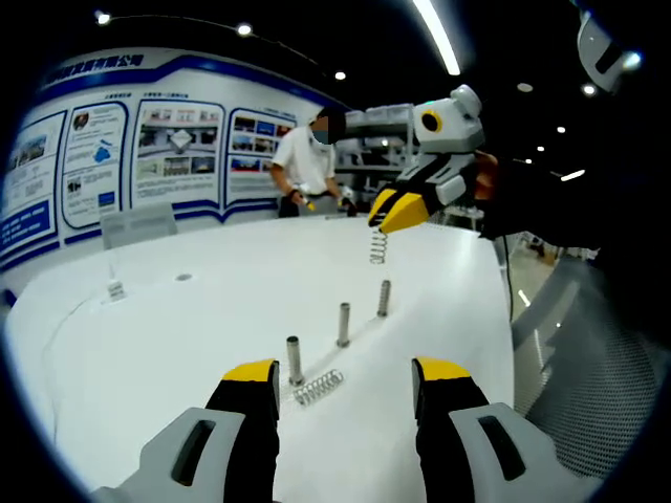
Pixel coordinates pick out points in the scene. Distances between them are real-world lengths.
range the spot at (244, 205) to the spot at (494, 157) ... 2.459 metres
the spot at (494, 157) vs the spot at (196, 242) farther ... The spot at (196, 242)
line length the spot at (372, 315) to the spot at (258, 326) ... 0.173 metres
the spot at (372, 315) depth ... 0.338 metres
